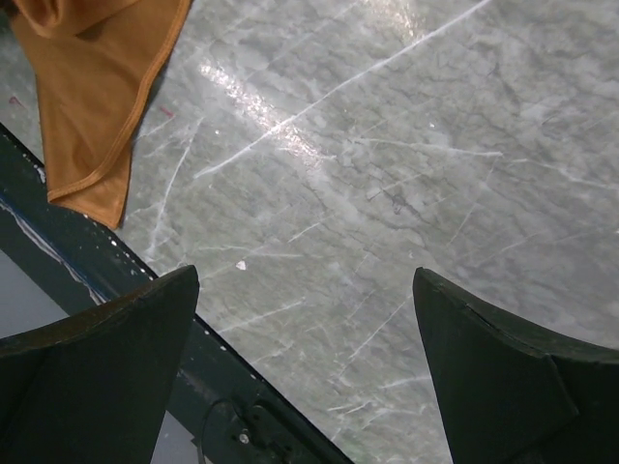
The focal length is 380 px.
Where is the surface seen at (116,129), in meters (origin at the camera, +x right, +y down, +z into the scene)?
(-0.164, -0.083, 0.309)

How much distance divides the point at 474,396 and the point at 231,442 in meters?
0.34

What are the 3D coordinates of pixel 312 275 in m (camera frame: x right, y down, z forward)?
(-0.003, 0.036, 0.298)

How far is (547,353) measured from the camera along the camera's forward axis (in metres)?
0.07

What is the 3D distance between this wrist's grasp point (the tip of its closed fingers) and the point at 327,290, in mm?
151

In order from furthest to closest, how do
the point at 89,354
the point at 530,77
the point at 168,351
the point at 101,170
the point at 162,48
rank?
1. the point at 101,170
2. the point at 162,48
3. the point at 530,77
4. the point at 168,351
5. the point at 89,354

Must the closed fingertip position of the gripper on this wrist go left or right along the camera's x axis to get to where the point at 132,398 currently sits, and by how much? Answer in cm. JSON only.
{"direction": "left", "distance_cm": 4.3}

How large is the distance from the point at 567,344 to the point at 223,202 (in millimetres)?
266

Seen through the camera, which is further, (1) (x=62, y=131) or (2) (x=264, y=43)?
(1) (x=62, y=131)

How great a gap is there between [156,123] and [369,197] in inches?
7.21

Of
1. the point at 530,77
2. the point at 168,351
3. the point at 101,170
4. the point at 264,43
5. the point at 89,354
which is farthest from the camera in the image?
the point at 101,170

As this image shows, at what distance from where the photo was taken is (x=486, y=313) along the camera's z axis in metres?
0.10

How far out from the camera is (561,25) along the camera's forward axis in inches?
8.16

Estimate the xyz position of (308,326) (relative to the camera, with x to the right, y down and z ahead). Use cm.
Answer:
(-0.7, 7.9, 31.1)

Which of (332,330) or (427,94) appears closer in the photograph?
(427,94)

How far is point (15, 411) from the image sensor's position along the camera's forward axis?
62mm

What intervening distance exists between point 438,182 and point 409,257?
2.23 inches

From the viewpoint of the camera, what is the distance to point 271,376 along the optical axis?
1.109 feet

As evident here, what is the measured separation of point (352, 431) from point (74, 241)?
1.040 feet

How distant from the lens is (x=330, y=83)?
0.835ft

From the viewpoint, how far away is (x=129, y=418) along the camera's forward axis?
98mm

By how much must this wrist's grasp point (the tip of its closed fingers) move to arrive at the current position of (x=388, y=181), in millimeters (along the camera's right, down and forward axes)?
(54, -52, 110)

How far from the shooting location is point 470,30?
221 mm

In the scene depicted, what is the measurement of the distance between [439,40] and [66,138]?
31.4 centimetres

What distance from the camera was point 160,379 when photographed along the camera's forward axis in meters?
0.12

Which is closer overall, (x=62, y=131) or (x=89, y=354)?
(x=89, y=354)

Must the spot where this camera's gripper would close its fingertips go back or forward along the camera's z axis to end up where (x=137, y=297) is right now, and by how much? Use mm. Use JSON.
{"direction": "back", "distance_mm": 41}
